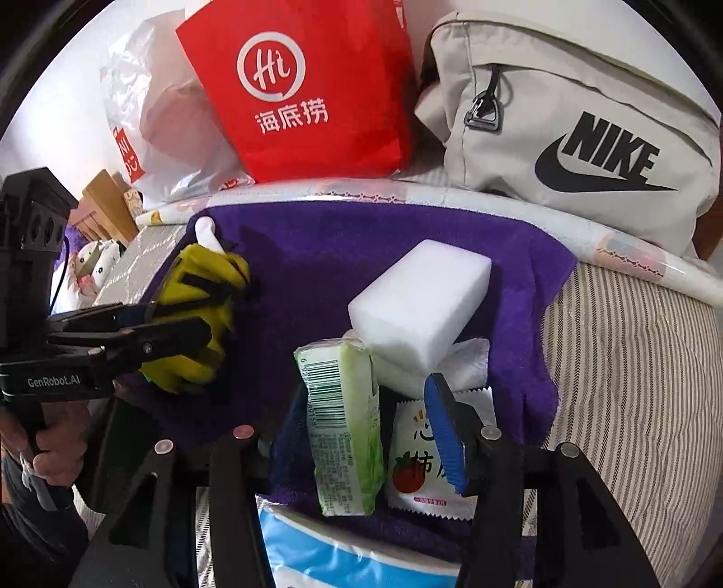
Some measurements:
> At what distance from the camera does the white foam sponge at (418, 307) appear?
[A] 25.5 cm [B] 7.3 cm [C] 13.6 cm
[C]
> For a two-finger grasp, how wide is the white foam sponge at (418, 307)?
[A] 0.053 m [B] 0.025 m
[A]
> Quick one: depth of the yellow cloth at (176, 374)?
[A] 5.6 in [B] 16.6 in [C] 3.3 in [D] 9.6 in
[A]
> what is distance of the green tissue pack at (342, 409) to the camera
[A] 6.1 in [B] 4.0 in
[B]
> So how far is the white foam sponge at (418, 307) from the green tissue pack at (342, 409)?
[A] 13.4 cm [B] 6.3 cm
[B]
